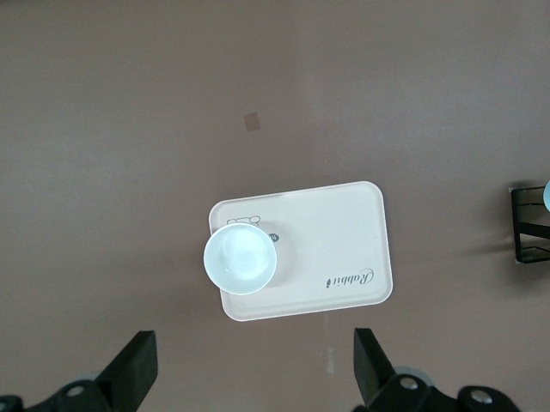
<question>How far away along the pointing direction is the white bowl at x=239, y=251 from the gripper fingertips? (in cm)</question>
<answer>41.2 cm in the pointing direction.</answer>
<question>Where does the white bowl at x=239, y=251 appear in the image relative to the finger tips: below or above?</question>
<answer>In the image, the white bowl at x=239, y=251 is above the finger tips.</answer>
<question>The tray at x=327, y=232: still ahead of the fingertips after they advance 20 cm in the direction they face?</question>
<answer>Yep</answer>
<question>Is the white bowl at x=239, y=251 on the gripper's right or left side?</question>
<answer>Going by the photo, left.</answer>
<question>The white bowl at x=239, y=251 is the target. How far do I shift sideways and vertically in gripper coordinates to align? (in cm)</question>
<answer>You'd move 5.7 cm left and 4.6 cm down.</answer>
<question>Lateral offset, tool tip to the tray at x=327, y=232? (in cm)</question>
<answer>That's 9.7 cm right.</answer>
